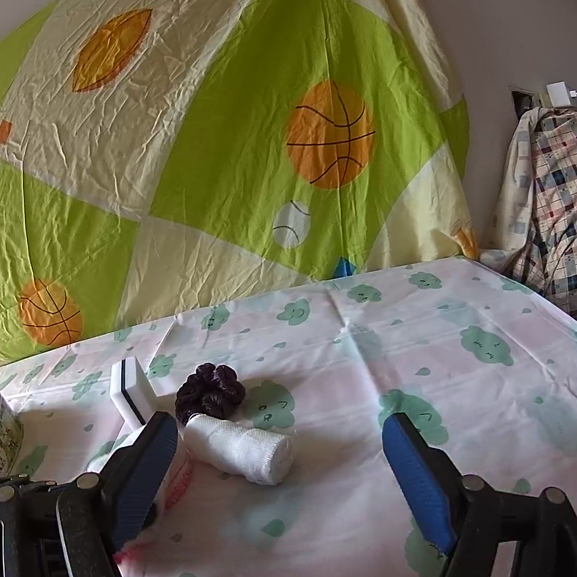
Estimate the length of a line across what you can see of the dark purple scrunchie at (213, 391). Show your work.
True span: about 6.0 cm
Edges: (176, 396), (244, 387)
Span in the image = sqrt((244 - 176)^2 + (396 - 387)^2) = 69 px
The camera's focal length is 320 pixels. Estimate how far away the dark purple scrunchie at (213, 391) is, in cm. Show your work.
Distance = focal length * true span / span in the image = 320 * 6.0 / 69 = 27.8 cm
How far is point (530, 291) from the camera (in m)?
0.303
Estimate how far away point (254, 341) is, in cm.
37.3
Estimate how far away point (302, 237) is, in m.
0.461
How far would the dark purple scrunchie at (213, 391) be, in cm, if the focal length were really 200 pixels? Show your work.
Distance = focal length * true span / span in the image = 200 * 6.0 / 69 = 17.4 cm
